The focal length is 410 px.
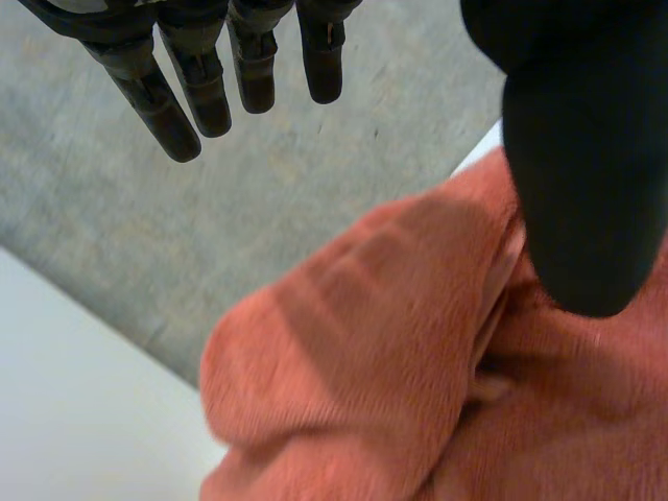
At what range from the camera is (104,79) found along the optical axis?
41.2cm

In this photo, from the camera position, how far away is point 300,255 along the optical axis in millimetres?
505
